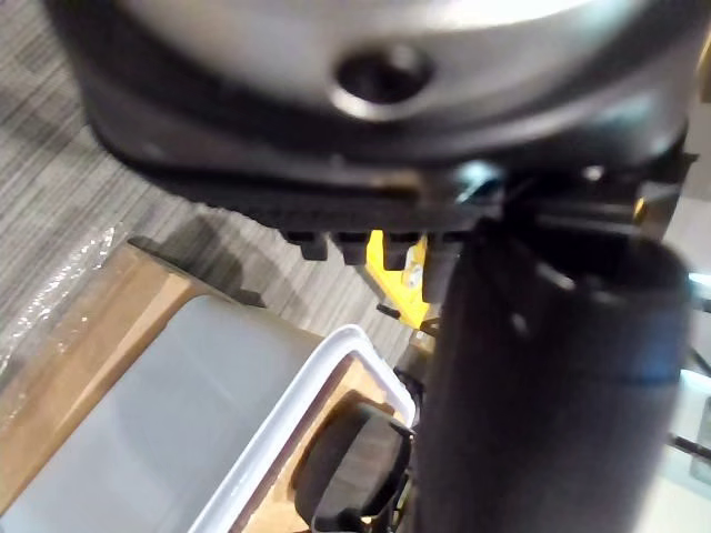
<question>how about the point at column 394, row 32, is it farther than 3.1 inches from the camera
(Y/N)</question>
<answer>N</answer>
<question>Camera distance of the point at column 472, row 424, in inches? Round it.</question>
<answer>roughly 2 inches</answer>
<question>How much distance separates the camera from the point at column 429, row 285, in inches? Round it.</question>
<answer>roughly 4 inches</answer>
